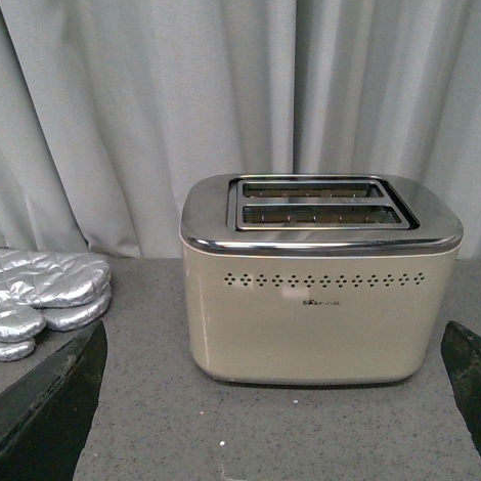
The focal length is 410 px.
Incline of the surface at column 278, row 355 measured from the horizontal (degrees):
88
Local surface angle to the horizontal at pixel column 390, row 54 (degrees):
89
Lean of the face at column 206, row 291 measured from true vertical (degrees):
2
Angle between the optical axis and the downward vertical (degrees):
59
